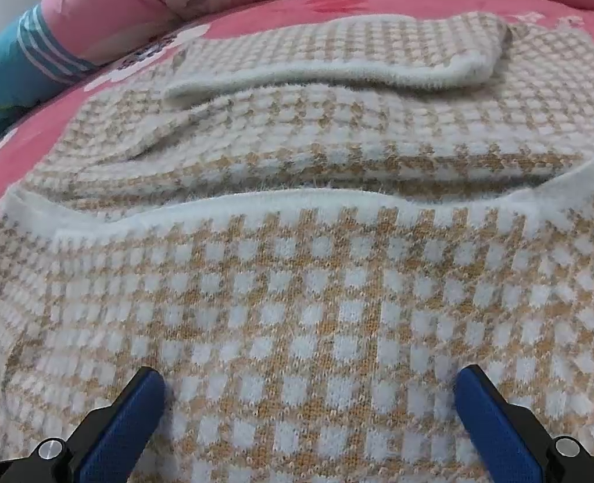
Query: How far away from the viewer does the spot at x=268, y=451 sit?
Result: 9.0 cm
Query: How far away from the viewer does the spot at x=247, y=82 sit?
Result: 19.6 cm
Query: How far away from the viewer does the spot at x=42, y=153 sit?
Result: 34.8 cm
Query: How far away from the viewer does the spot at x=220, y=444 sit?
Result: 9.4 cm
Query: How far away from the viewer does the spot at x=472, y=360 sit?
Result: 9.6 cm
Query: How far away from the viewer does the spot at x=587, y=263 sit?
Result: 9.6 cm
